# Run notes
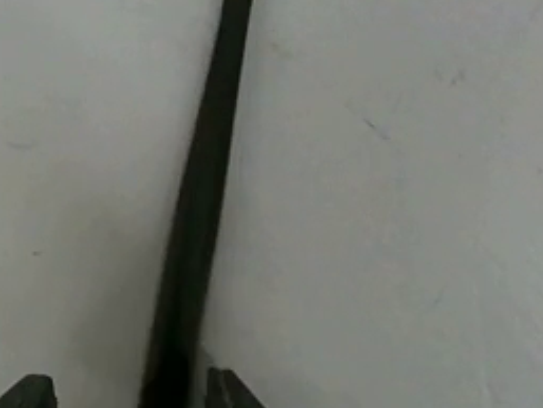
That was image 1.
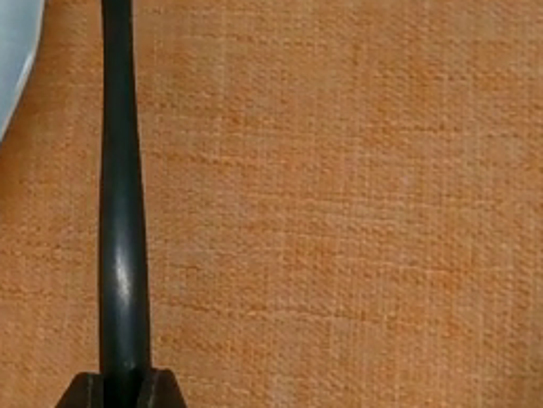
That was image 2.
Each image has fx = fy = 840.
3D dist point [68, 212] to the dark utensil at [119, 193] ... 88 millimeters.
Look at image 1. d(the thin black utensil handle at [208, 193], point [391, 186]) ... 32 millimeters.
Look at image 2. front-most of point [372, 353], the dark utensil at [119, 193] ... The dark utensil at [119, 193].
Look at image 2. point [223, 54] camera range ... 235 millimeters.
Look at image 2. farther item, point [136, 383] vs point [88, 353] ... Point [88, 353].
